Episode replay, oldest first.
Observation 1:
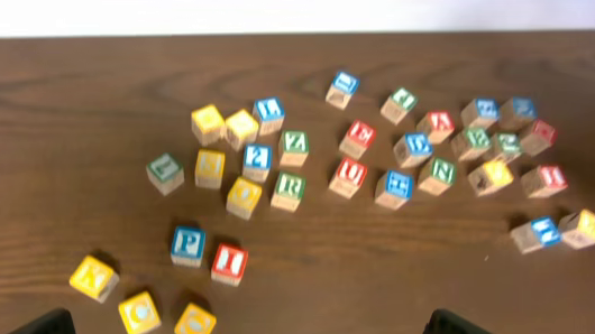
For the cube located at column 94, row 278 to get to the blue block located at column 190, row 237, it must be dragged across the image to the right.
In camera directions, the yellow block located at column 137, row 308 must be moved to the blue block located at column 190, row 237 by 4.4 centimetres right, 6.3 centimetres up and 3.3 centimetres forward.
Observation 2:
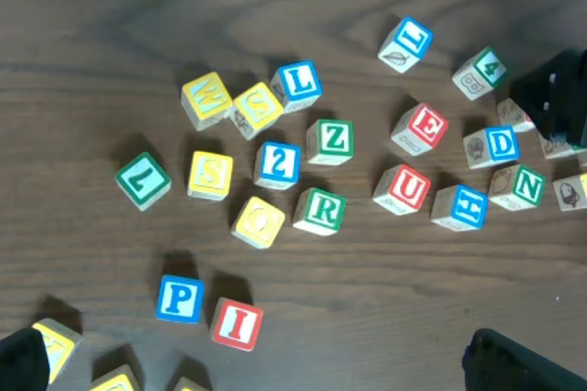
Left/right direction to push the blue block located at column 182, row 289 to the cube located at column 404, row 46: right.
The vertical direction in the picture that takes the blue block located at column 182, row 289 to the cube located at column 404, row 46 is up.
